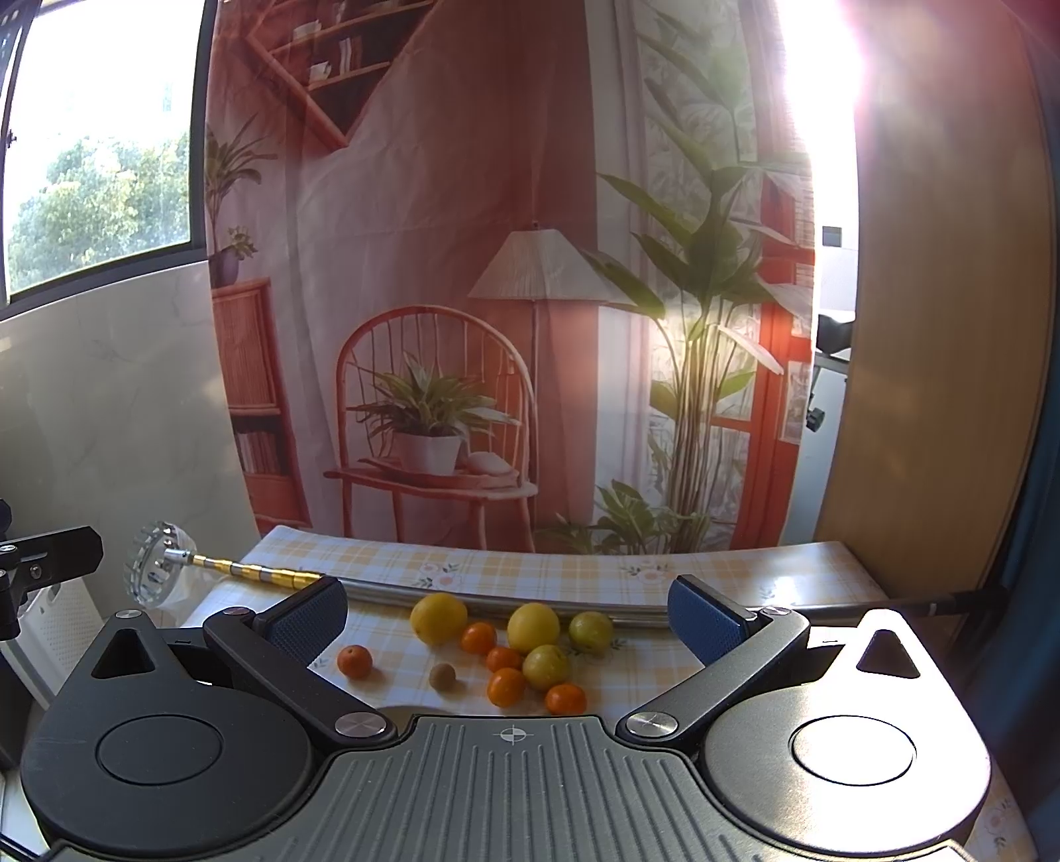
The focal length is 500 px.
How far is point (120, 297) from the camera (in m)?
0.960
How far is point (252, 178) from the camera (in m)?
0.807
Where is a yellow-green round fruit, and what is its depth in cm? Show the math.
Pixel: (535, 624)
Endpoints: (507, 635), (557, 617)
Size in the image = √((557 - 507)² + (635 - 617)²) = 53 px
Actual size ≈ 5.4 cm
Distance from the camera = focal length · actual size / size in the image = 500 · 5.4 / 53 = 50.9 cm
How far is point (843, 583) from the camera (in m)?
0.551
